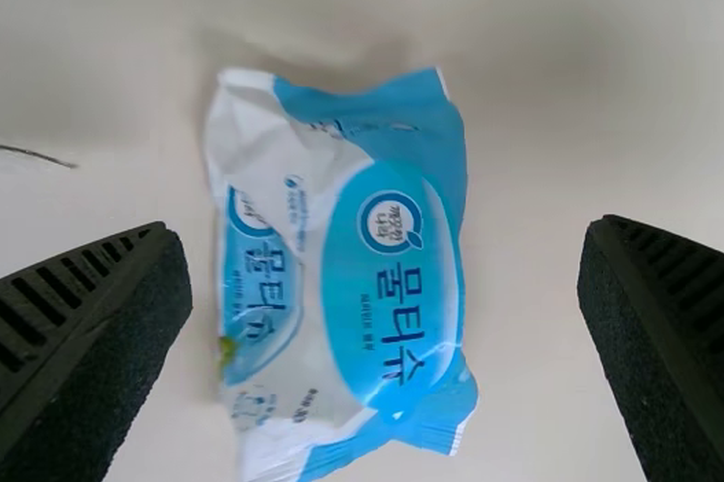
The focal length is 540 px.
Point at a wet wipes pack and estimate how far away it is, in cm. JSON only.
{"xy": [337, 190], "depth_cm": 15.1}
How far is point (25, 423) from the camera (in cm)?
6.4
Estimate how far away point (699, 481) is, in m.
0.066
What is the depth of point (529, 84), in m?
0.250
